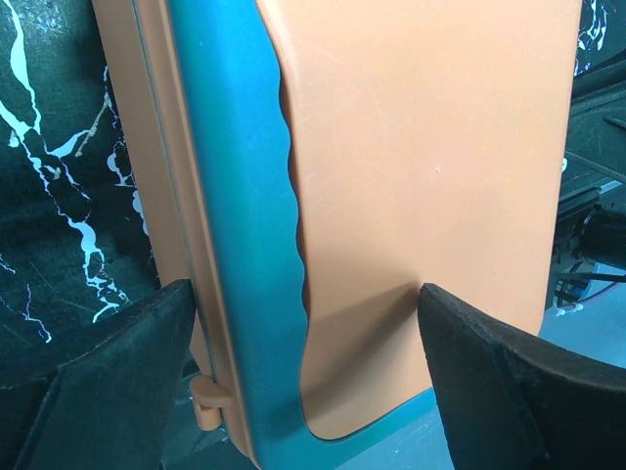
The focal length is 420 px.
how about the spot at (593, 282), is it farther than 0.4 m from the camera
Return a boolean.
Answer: true
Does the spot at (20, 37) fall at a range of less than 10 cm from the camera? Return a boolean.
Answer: false
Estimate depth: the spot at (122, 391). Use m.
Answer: 0.091 m
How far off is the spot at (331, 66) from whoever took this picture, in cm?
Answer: 10.6 cm
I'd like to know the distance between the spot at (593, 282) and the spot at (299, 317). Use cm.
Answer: 56.6 cm
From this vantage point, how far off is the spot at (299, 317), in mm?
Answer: 123 mm
